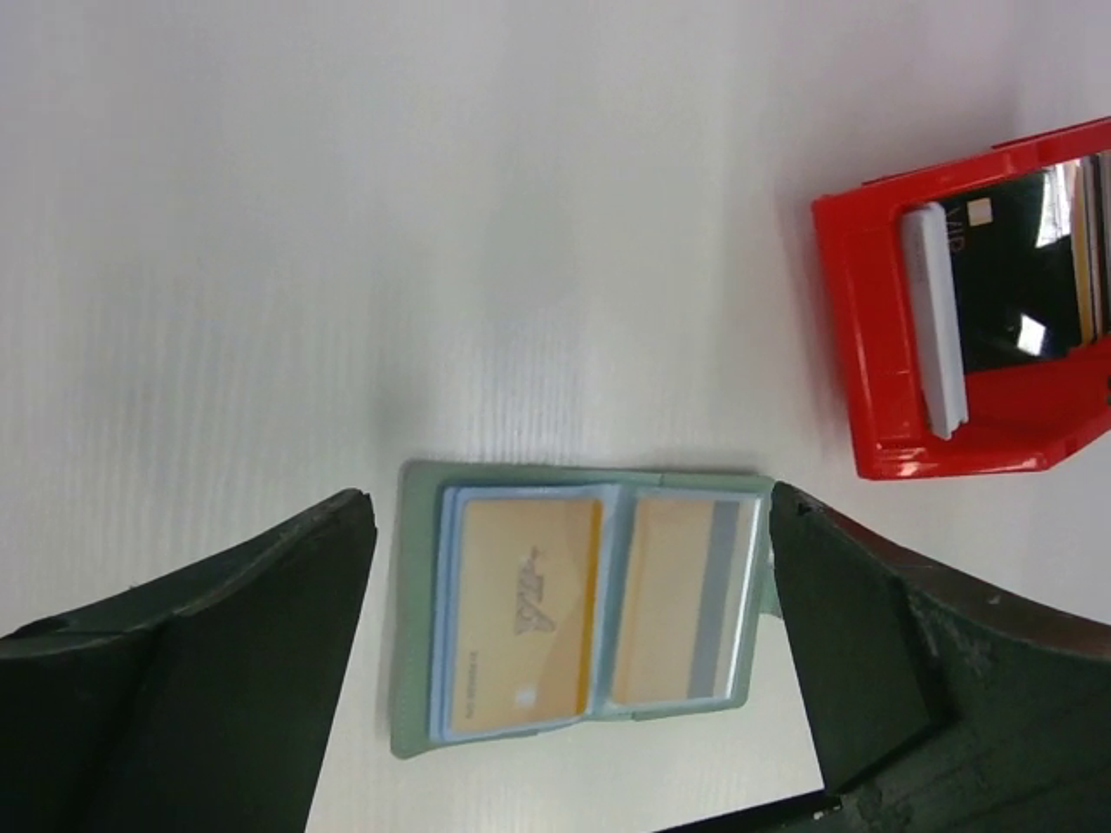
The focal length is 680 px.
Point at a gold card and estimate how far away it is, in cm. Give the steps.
Position in the image: (526, 547)
Edge pixels: (520, 724), (532, 499)
Apparent span = √((532 − 520)² + (724 − 499)²) = 225 px
True span ≈ 8.5 cm
Depth = focal length × true span ÷ apparent span = 680 × 8.5 ÷ 225 = 25.7 cm
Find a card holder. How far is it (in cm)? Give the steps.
Position in the image: (573, 594)
Edge pixels: (577, 720), (586, 470)
Apparent span = √((586 − 577)² + (720 − 470)²) = 250 px
True span ≈ 9.7 cm
Depth = focal length × true span ÷ apparent span = 680 × 9.7 ÷ 250 = 26.4 cm
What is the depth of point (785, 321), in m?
0.294
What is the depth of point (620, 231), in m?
0.257
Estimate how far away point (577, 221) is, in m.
0.250
